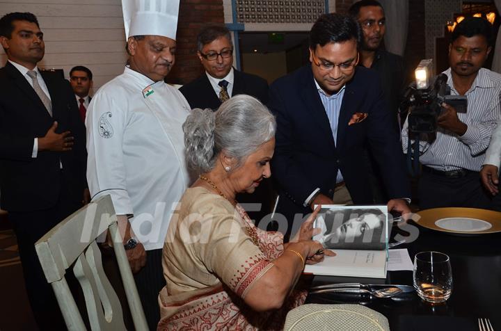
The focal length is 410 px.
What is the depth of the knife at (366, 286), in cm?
104.4
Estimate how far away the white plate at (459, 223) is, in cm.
141.4
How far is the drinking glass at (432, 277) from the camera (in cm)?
97.8
